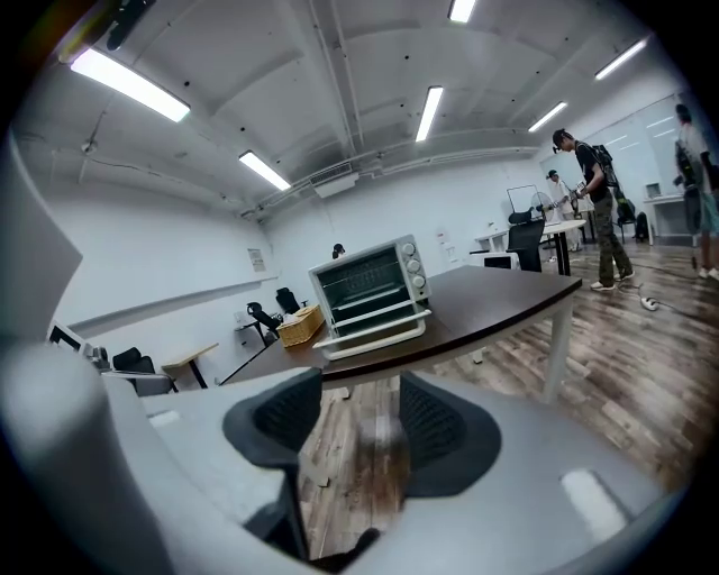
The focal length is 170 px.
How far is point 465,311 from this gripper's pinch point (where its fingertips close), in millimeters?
454

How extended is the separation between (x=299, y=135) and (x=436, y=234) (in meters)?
3.545

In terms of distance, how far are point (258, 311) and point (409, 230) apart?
353.1cm

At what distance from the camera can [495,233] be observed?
346.1cm

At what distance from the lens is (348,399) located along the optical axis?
1253 mm

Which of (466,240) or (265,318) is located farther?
(466,240)

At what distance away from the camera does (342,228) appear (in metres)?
4.023

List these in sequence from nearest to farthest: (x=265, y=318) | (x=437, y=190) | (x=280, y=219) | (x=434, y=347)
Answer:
(x=434, y=347), (x=265, y=318), (x=437, y=190), (x=280, y=219)

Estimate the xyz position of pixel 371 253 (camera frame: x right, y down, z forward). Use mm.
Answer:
(36, -125, 610)

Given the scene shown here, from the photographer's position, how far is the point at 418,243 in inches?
153.20

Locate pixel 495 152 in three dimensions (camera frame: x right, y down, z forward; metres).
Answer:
(3.491, -3.515, 2.990)

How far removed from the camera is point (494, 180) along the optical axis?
3.411 meters

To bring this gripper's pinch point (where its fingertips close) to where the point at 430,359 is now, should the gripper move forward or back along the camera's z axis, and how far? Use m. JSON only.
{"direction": "forward", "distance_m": 0.250}

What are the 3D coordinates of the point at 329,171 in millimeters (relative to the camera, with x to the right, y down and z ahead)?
(-641, -2362, 3027)

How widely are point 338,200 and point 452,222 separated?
2.857 meters

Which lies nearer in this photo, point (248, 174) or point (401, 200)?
point (248, 174)

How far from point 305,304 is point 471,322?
171.84 inches

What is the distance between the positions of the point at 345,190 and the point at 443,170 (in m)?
2.553

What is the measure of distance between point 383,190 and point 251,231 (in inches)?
133.45

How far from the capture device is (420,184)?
144.98 inches

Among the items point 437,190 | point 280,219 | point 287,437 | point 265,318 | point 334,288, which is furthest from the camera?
point 280,219

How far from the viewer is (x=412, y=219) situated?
382.7 cm

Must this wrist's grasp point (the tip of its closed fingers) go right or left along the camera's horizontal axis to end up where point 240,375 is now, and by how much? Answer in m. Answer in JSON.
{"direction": "left", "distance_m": 0.430}

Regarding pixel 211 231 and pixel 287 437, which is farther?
pixel 211 231

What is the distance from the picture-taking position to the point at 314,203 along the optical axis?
13.109 ft

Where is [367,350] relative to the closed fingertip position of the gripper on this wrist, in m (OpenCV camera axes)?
(0.024, 0.114, 0.324)

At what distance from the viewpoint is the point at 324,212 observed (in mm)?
4008
